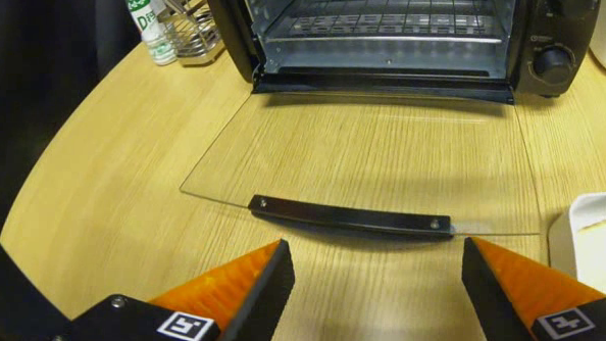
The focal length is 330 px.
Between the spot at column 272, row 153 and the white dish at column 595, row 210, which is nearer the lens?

The white dish at column 595, row 210.

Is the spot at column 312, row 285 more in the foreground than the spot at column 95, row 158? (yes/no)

Yes.

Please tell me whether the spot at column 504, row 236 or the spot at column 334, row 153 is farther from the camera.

The spot at column 334, row 153.

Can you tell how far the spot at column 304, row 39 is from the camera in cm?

32.4 cm.

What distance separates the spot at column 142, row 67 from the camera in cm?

49.3 cm.

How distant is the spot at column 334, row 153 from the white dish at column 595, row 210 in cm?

22.1 cm.

